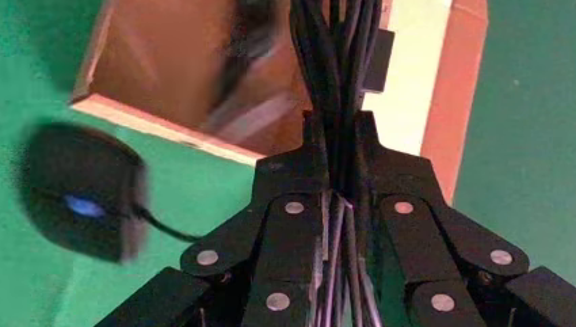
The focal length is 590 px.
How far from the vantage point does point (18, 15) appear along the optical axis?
0.39 meters

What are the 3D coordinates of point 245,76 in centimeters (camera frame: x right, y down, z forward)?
(-3.2, -6.8, 45.9)

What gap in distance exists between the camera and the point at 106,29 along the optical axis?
398 mm

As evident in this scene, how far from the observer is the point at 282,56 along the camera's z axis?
47.3cm

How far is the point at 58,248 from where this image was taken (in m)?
0.41

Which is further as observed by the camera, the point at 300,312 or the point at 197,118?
the point at 197,118

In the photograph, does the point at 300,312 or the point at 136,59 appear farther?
the point at 136,59

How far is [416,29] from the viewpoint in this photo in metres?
0.52

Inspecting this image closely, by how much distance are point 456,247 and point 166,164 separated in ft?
1.19

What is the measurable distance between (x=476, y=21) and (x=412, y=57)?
125 mm

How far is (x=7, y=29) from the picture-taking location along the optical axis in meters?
0.39

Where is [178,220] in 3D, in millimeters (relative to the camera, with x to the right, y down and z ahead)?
(-82, 42, 447)

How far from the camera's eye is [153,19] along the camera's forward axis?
0.42 metres

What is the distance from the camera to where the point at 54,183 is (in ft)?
1.33

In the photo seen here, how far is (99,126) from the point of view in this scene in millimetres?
419

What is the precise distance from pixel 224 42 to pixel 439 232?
36.7 centimetres

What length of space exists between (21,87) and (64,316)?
15.8 cm

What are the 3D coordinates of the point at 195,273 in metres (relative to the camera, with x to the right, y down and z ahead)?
(-0.015, 0.018, 0.101)

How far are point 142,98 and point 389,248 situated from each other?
1.115 feet

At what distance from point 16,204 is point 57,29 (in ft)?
0.39
